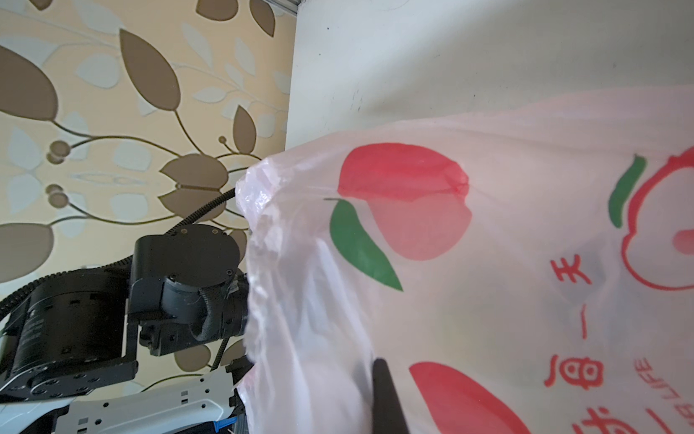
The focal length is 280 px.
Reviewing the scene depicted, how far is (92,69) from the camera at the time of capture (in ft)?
1.974

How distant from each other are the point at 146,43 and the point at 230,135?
0.763 feet

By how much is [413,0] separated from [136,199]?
68.4cm

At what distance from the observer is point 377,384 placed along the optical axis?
79mm

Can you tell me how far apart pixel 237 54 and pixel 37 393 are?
0.724 m

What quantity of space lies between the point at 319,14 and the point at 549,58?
49.3 cm

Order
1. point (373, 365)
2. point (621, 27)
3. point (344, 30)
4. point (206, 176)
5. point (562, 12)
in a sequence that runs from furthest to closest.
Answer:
point (206, 176) > point (344, 30) > point (562, 12) > point (621, 27) > point (373, 365)

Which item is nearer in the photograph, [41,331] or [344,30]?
[41,331]

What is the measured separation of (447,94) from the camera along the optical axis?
317 mm

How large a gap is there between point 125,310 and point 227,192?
0.543 meters

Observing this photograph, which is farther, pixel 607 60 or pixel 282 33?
pixel 282 33

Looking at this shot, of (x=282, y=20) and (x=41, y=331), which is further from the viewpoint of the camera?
(x=282, y=20)

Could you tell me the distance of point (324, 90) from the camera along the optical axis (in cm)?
54.7

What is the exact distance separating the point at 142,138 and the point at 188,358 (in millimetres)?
533

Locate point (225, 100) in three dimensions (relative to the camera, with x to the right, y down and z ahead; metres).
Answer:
(-0.306, -0.276, 0.742)

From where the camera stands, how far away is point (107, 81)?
0.617m

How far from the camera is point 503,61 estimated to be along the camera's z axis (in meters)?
0.265

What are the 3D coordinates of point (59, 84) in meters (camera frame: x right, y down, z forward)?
(-0.549, -0.236, 0.580)

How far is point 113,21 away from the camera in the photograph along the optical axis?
1.991 ft

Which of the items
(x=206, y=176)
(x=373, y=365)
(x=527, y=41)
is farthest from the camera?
(x=206, y=176)

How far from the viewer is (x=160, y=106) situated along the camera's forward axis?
672 millimetres

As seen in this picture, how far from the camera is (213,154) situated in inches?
29.47

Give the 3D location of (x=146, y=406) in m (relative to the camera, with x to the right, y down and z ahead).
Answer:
(-0.278, 0.246, 0.411)
